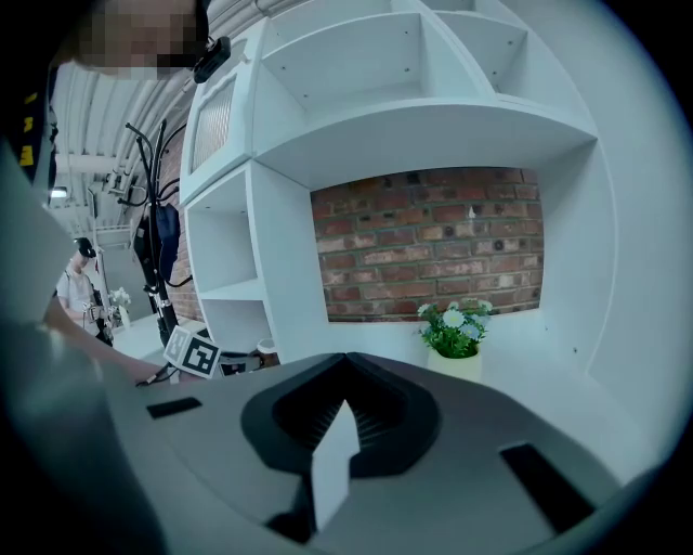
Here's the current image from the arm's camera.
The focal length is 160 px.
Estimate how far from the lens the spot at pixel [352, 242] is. 54.0 cm
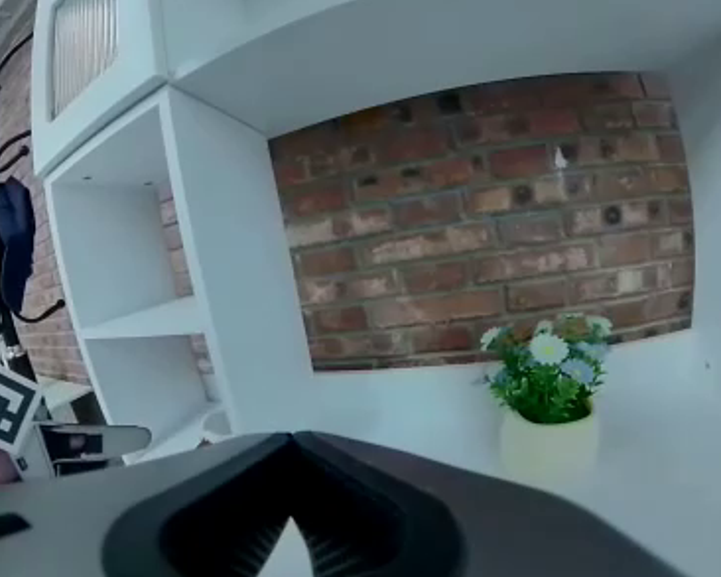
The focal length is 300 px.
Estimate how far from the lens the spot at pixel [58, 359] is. 80.7 cm
